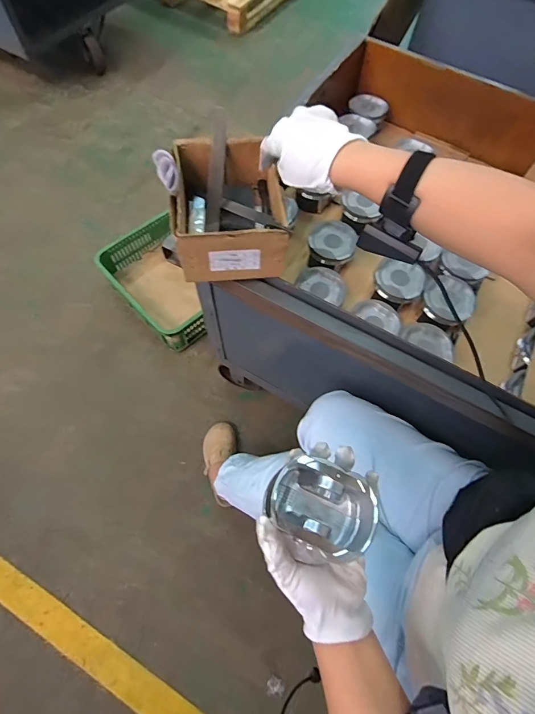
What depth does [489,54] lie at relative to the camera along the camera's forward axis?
4.195 ft

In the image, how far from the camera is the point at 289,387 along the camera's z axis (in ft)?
2.999

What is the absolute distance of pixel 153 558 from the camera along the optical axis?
943 millimetres

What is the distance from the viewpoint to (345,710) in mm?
307

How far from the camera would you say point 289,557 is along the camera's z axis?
0.322 m

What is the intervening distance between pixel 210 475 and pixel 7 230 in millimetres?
1220

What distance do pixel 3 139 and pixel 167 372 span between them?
1.279 m

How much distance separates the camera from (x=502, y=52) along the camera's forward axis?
1.254 metres

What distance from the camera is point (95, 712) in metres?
0.830

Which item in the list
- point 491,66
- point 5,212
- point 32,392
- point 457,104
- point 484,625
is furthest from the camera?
point 5,212

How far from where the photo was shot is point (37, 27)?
1483mm

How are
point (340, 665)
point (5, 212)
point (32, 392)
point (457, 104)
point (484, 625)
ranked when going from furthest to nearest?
point (5, 212)
point (32, 392)
point (457, 104)
point (340, 665)
point (484, 625)

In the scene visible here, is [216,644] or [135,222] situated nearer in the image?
[216,644]

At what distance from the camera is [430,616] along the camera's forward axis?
1.369 feet

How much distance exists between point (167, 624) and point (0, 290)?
1.147m

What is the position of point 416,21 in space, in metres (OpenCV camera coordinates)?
(0.518, -1.165, 1.289)

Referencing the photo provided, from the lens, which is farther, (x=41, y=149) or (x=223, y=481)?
(x=41, y=149)

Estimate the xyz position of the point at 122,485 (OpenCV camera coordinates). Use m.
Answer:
(-0.391, 0.346, 1.000)

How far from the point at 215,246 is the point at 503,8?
4.643 feet

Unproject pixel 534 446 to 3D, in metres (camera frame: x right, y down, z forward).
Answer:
(0.349, 0.116, 0.484)

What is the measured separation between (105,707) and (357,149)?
1.221 meters

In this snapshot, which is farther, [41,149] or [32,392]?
[41,149]

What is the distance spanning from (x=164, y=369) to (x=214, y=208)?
0.707m
